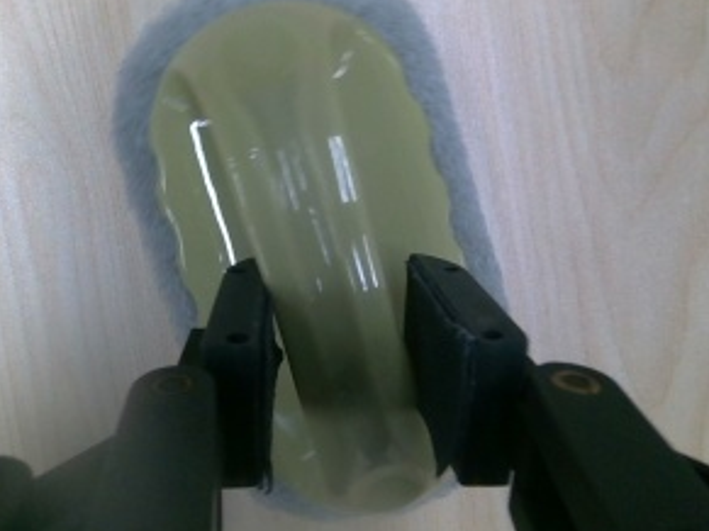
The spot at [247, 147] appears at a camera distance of ninety-four millimetres.
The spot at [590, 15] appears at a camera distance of one hundred forty-five millimetres.
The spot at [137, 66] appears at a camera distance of one hundred thirty-five millimetres.
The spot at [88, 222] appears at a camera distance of one hundred forty-one millimetres.
